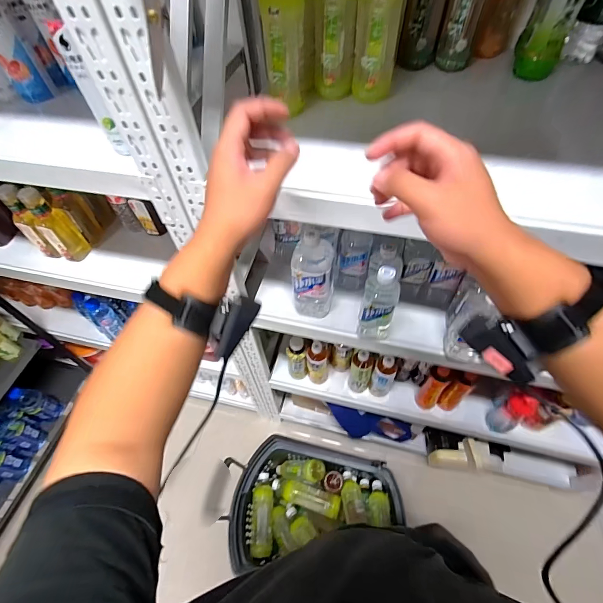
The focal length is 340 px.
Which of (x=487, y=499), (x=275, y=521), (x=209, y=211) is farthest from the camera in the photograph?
(x=487, y=499)

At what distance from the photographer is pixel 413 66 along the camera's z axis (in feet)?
2.12

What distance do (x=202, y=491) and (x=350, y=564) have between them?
4.370 ft

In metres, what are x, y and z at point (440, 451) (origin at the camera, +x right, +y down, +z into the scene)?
(0.518, 0.561, 1.288)

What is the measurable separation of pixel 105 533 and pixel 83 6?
1.632 feet

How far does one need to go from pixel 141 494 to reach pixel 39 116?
783 mm

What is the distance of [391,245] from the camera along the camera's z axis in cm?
64.6

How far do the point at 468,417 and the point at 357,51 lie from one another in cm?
101.2

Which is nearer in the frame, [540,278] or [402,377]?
[540,278]

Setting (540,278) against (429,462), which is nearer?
(540,278)

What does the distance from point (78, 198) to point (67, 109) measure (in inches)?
9.99

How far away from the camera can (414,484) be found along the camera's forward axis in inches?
82.78

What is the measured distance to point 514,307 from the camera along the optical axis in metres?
0.28

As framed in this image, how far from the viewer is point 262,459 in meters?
1.13

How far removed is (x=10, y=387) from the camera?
132.8cm

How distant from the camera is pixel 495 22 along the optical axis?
24.36 inches

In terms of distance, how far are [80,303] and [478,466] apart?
56.83 inches

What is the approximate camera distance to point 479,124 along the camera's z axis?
0.64 meters

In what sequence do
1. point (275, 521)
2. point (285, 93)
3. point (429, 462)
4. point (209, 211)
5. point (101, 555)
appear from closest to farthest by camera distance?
1. point (101, 555)
2. point (209, 211)
3. point (285, 93)
4. point (275, 521)
5. point (429, 462)

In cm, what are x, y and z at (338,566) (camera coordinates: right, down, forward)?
(3.6, 25.7, 33.3)

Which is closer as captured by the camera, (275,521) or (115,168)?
(115,168)

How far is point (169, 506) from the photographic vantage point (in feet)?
4.55

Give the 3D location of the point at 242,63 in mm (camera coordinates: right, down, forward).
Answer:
(-138, -551, 797)
